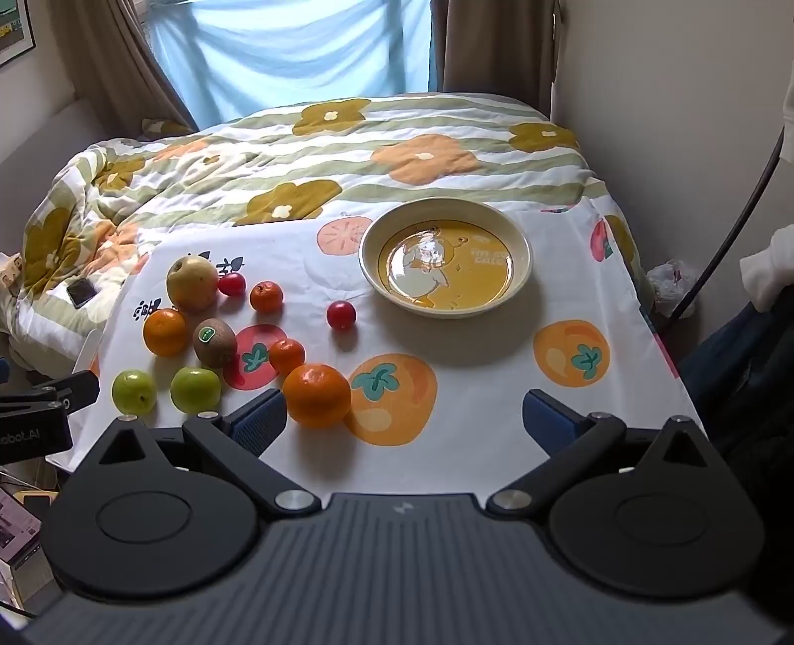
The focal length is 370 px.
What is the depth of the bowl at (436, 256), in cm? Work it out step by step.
Physical size ≈ 19.9 cm
Edge pixels: (359, 249), (531, 266)
Size in the image = √((531 − 359)² + (266 − 249)²) = 173 px
Depth = focal length × physical size / size in the image = 370 × 19.9 / 173 = 42.6 cm
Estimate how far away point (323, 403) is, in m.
0.299
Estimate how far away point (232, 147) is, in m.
1.121
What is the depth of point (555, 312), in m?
0.395
